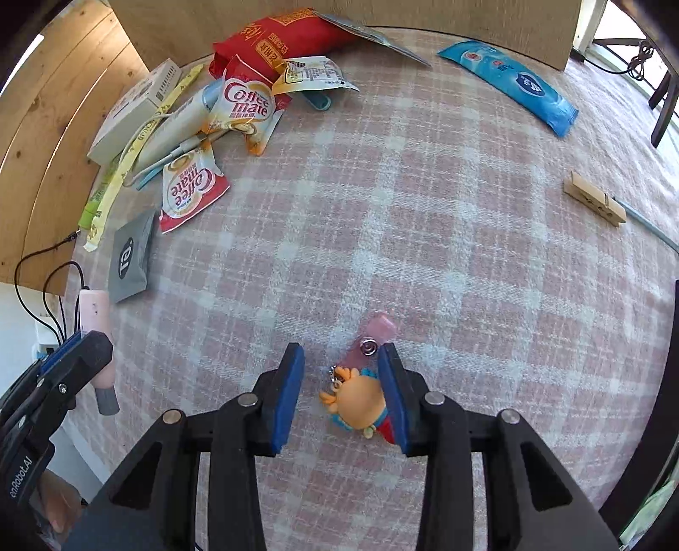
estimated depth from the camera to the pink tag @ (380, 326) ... 5.2 inches
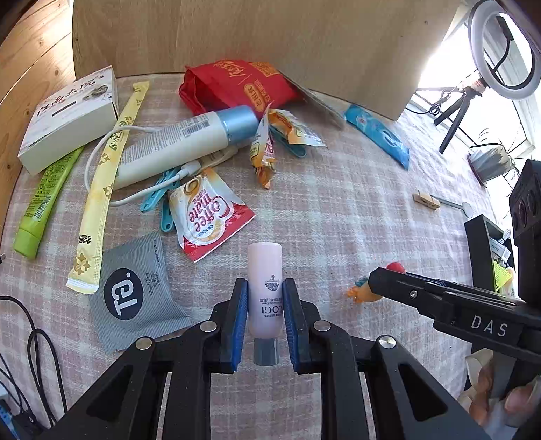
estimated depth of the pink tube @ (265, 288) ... 4.3 inches
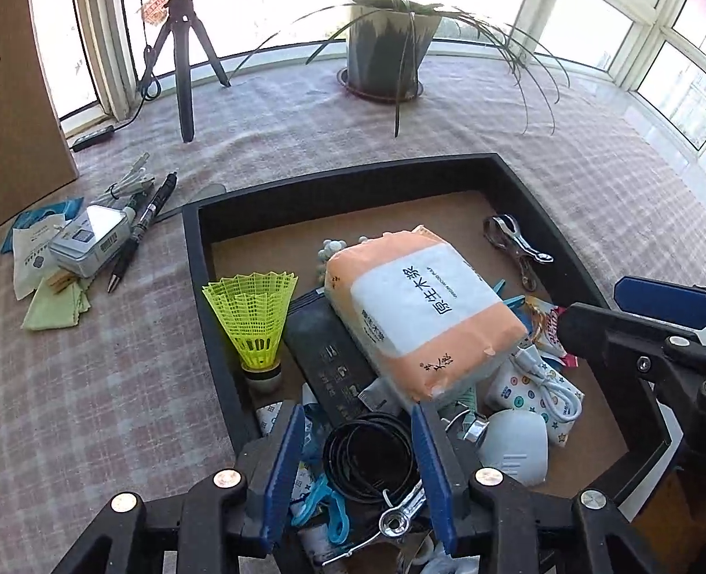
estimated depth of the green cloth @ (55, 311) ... 9.5 inches
